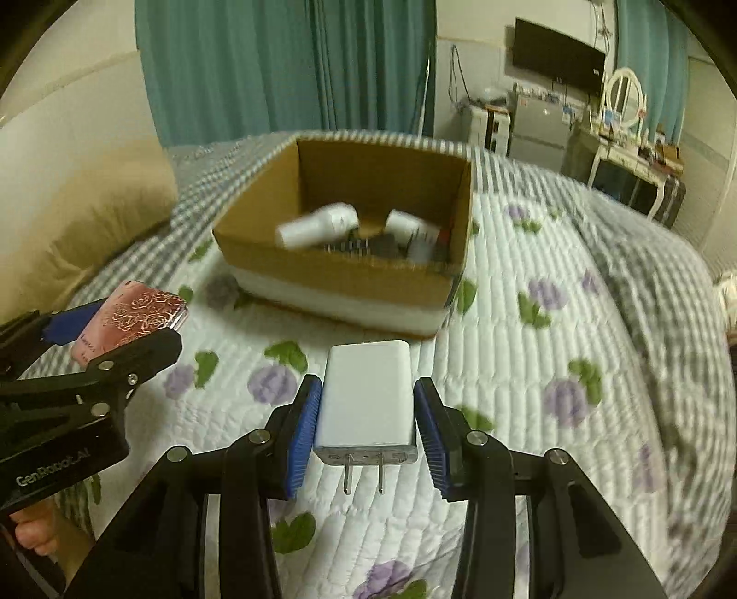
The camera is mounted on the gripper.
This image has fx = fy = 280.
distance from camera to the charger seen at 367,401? about 103 millimetres
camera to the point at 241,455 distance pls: about 64 millimetres
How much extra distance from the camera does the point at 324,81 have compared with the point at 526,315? about 1423 millimetres
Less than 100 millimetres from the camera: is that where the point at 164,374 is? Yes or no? no
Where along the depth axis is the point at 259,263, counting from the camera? about 233 millimetres
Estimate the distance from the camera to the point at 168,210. about 280 millimetres
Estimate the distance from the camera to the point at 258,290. about 274 millimetres
